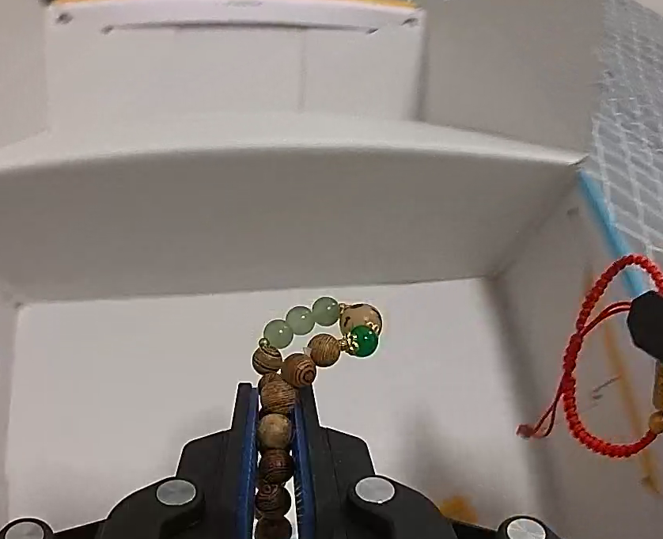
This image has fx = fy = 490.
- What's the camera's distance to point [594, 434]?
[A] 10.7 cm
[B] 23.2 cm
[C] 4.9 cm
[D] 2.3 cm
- B
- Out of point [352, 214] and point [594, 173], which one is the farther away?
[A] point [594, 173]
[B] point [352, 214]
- A
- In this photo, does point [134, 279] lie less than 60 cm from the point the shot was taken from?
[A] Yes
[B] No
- A
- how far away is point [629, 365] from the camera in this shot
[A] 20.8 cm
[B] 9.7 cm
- A
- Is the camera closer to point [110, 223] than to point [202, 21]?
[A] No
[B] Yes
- B
